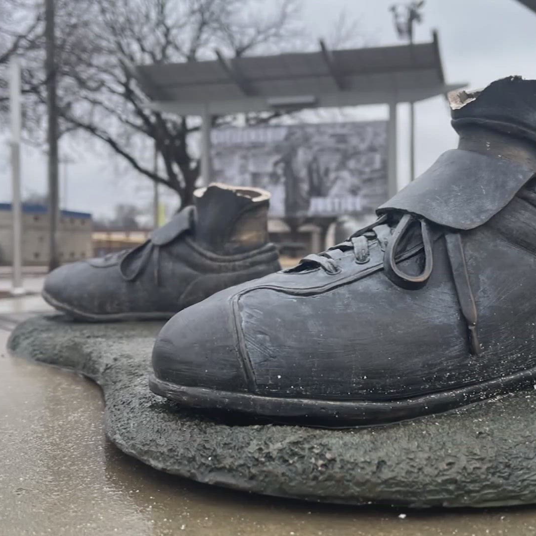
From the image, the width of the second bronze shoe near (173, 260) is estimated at 0.10 metres.
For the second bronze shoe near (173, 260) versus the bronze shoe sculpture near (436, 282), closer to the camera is the bronze shoe sculpture.
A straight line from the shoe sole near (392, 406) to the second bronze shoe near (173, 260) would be 0.59 metres long.
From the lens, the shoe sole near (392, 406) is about 0.52 metres away.
